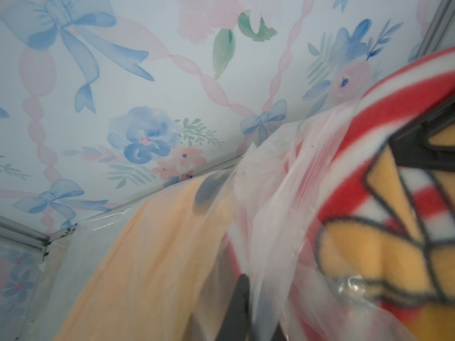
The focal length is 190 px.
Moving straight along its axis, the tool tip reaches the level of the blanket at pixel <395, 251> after 2.6 centimetres.
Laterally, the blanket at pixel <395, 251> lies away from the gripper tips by 9.2 centimetres to the right.
